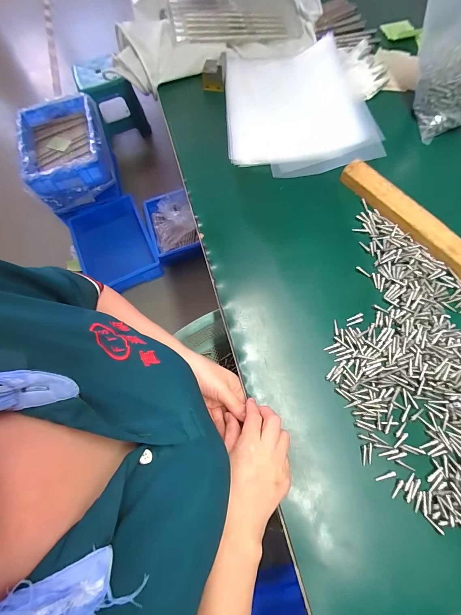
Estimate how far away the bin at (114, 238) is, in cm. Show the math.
Opposite edges: (95, 205), (128, 288)
Actual span ≈ 38.0 cm
Span in the image = √((128 - 95)² + (288 - 205)²) = 89 px
Focal length ≈ 300 px
Distance from the camera = focal length · actual span / span in the image = 300 · 38.0 / 89 = 128.1 cm
